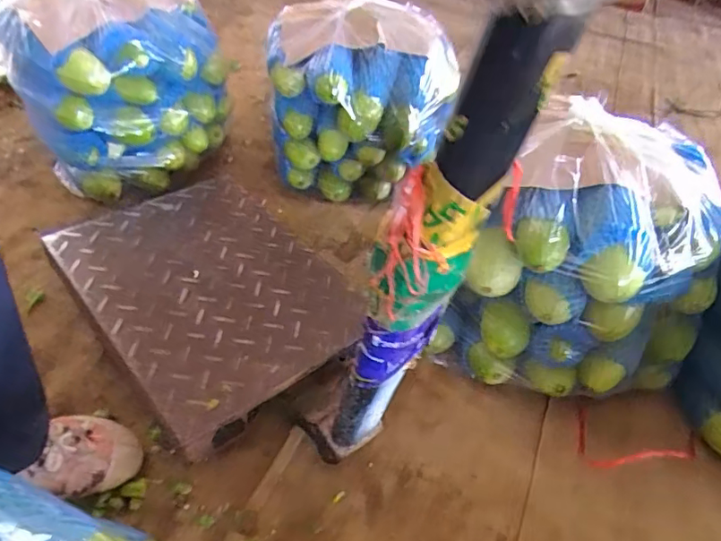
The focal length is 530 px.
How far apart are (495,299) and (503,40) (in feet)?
1.447

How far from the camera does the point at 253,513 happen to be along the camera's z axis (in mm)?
544

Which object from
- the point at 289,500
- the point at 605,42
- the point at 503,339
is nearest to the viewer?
the point at 289,500

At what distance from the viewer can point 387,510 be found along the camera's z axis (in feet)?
1.896

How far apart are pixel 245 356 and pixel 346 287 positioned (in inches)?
6.53

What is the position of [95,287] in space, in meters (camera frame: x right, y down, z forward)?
(-0.324, 0.022, 0.637)

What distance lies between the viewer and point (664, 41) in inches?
75.40

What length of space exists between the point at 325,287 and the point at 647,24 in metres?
1.802

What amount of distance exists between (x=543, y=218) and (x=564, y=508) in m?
0.331

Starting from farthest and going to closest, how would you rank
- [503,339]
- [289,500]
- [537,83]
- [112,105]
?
[112,105]
[503,339]
[289,500]
[537,83]

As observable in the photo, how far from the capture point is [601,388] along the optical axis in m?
0.616

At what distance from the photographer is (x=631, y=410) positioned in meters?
0.667

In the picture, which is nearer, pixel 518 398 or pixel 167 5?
pixel 518 398

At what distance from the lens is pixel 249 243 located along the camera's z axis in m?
0.737

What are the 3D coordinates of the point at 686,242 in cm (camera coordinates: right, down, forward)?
(33.9, -2.9, 56.5)

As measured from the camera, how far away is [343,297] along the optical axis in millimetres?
677

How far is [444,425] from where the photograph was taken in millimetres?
654

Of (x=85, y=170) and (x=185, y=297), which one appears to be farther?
(x=85, y=170)

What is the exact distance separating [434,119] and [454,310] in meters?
0.308

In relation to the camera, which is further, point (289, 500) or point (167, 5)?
point (167, 5)

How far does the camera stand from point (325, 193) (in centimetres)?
93.3

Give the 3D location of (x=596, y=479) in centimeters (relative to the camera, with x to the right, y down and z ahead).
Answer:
(27.6, 24.5, 62.7)

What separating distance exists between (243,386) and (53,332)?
31.2 centimetres
